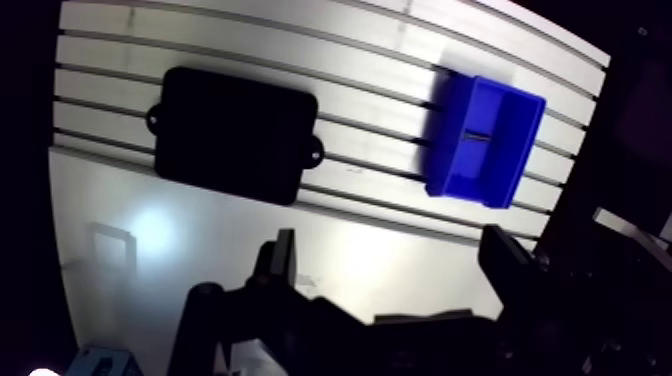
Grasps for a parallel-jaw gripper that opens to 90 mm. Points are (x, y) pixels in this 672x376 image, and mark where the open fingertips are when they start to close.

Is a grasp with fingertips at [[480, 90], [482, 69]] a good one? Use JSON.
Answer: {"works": true}

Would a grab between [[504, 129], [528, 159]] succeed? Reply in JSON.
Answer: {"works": true}

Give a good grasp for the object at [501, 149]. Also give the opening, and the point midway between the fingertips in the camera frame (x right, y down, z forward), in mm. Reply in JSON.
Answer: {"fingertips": [[436, 118], [468, 138]], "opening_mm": 52, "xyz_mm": [158, -76, 441]}

